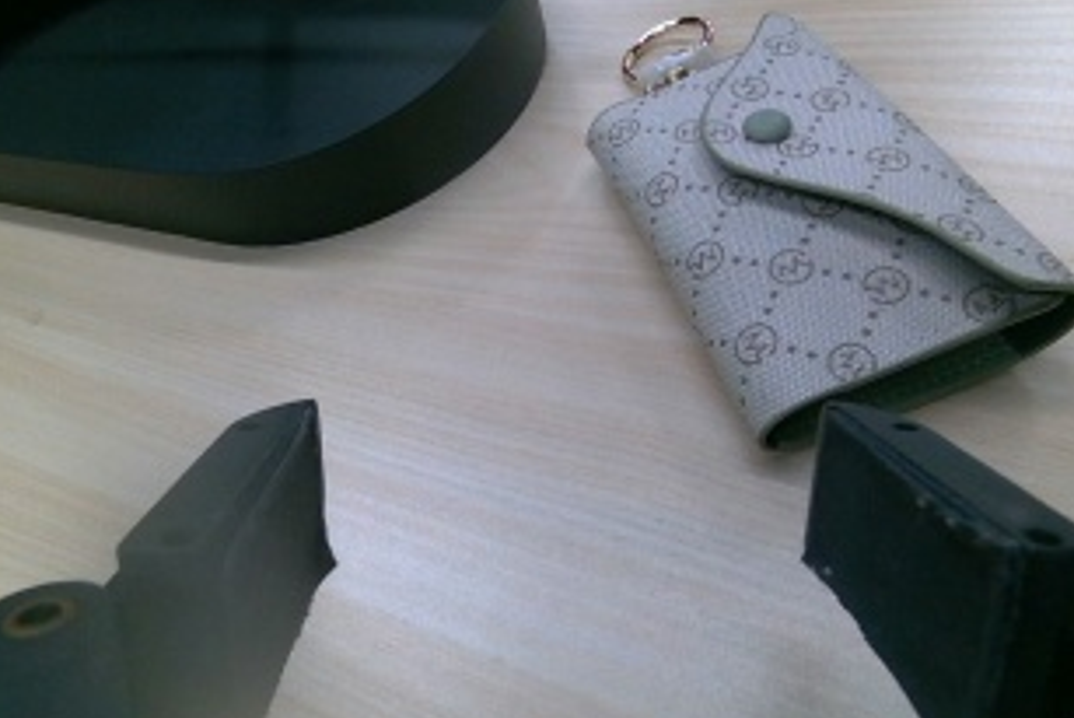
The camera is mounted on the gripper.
**If the camera were level and pointing due north, would the black oval tray @ [229, 113] be toward the west or east?**
west

**If the image is split into two equal columns numbered 0 and 1 from the right, which holds the grey patterned key pouch, column 1 or column 0?**
column 0

**Pulling the black oval tray @ [229, 113] toward the side edge of the photo it's farthest from: left or right?**
right

**If the robot was trying to centre the grey patterned key pouch, did its aim overshoot to the right?**
no

